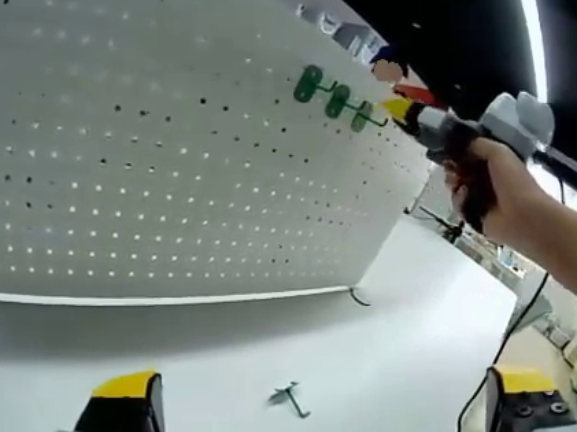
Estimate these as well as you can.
The camera is separated from the spot at (x=155, y=329) by 307 mm.
From the camera's viewpoint, the closer of the white pegboard at (x=158, y=126) and the spot at (x=388, y=176) is the white pegboard at (x=158, y=126).
In this image, the depth of the small metal hook at (x=295, y=403) is roughly 284 mm.
In camera coordinates, the white desk at (x=335, y=346) has a depth of 417 mm.
